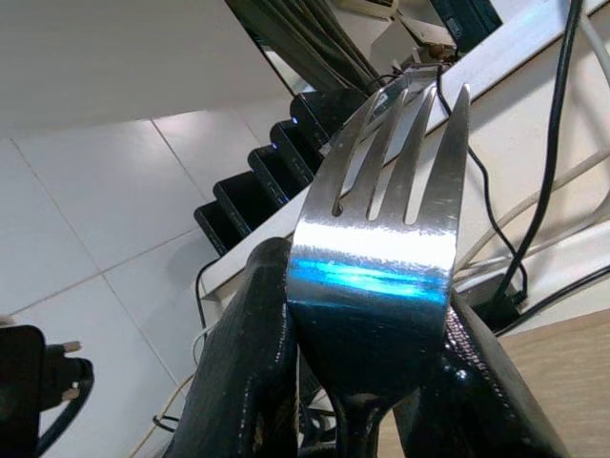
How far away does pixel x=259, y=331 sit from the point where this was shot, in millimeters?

about 60 millimeters

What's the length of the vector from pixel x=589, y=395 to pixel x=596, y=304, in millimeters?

about 113 millimeters

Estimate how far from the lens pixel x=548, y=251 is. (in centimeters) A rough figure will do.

about 39 centimeters

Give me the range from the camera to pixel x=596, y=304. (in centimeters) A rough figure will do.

about 32 centimeters

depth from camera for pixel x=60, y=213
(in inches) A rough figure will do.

about 27 inches

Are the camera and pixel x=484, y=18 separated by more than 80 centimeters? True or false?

false

